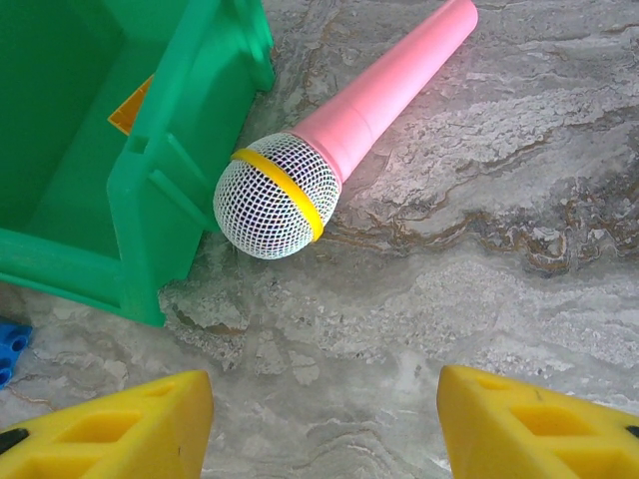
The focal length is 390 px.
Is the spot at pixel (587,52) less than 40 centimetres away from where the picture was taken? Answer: Yep.
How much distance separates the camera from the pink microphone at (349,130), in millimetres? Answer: 174 millimetres.
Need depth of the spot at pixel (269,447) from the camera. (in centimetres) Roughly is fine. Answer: 17 centimetres.
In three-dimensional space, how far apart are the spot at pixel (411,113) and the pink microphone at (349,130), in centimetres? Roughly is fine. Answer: 6 centimetres.
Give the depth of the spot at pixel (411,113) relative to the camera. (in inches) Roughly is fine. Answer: 8 inches.
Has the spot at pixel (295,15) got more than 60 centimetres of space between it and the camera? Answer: Nope.
